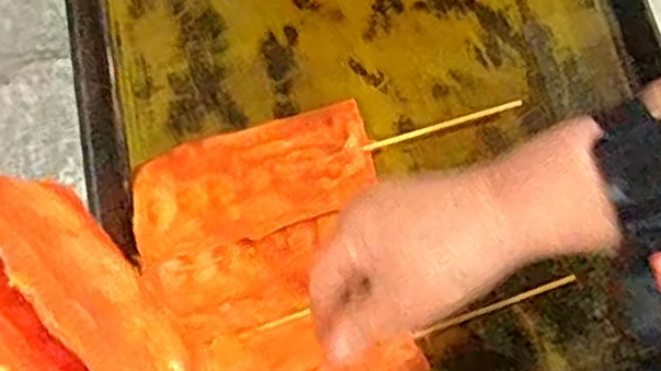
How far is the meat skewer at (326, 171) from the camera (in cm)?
55.1
